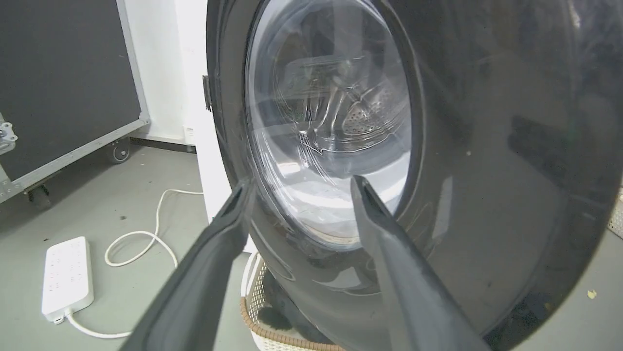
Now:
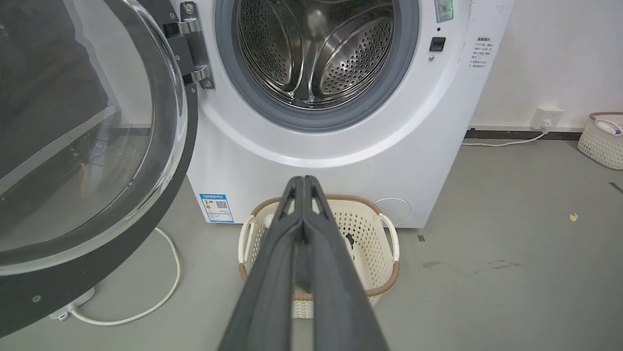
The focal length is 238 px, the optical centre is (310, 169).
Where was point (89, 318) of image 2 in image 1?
[83, 326]
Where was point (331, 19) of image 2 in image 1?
[360, 69]
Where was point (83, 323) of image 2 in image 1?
[77, 331]
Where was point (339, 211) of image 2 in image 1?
hidden
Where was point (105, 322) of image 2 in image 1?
[98, 333]
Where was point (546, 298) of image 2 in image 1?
out of view
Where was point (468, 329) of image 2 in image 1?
out of view
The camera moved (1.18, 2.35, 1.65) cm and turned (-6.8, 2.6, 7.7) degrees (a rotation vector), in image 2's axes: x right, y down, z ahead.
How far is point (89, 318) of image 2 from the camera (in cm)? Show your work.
Same point in image 1: (83, 326)
Lens distortion: too large to triangulate
Estimated depth: about 50.0 cm
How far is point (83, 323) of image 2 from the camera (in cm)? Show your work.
Same point in image 1: (77, 331)
Lens distortion: too large to triangulate
Estimated depth: about 49.2 cm
